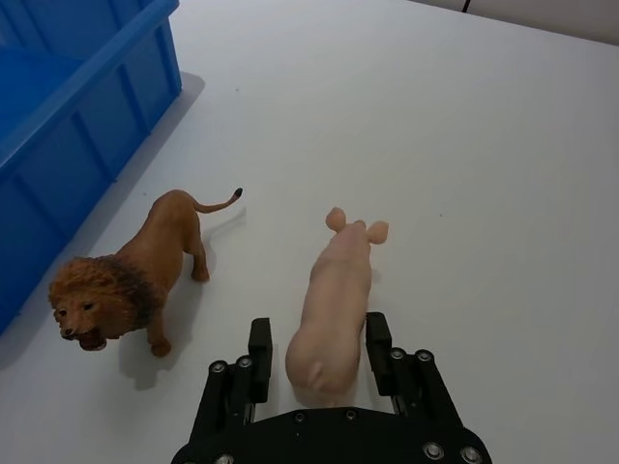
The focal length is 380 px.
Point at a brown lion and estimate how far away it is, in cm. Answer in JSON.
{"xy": [136, 276], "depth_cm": 14.7}
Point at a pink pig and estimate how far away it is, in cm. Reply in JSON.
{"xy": [337, 290], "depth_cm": 16.9}
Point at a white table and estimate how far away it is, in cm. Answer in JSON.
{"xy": [464, 144], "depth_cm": 29.5}
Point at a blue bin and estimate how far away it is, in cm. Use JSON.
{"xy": [69, 125], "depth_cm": 19.3}
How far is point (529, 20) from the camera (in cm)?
41.1
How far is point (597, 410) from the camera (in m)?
0.19
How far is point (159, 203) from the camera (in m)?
0.18
